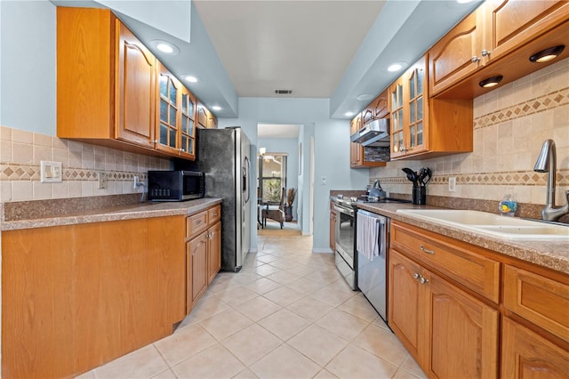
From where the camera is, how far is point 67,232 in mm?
1270

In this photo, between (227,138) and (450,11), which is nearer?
(450,11)

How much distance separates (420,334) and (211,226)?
6.22ft

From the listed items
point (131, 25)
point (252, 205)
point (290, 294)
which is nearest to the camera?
point (131, 25)

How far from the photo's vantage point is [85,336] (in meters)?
1.35

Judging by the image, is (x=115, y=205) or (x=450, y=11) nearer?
(x=450, y=11)

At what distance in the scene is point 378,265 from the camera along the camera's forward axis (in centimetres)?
191

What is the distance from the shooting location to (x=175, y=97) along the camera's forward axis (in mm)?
2295

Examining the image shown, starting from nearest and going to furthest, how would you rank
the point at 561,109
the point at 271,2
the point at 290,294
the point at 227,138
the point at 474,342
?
the point at 474,342 → the point at 561,109 → the point at 271,2 → the point at 290,294 → the point at 227,138

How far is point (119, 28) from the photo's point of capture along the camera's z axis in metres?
1.46

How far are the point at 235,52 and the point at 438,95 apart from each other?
6.42 feet

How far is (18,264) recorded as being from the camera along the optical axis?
3.74ft

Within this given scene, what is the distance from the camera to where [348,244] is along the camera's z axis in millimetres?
2590

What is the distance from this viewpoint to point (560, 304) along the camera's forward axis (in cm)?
66

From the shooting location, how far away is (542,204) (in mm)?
1260

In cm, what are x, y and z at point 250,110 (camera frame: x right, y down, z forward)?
(-54, -124, 374)

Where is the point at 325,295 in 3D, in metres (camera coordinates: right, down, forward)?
(0.40, 1.03, 2.30)

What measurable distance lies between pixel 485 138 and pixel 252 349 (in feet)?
6.92

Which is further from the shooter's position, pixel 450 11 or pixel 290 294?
pixel 290 294

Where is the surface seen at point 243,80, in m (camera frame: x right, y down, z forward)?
(-0.55, -1.44, 3.15)

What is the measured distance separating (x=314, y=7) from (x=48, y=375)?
2.86m

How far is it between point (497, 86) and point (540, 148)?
1.66ft

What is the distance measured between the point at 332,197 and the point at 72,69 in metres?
3.09
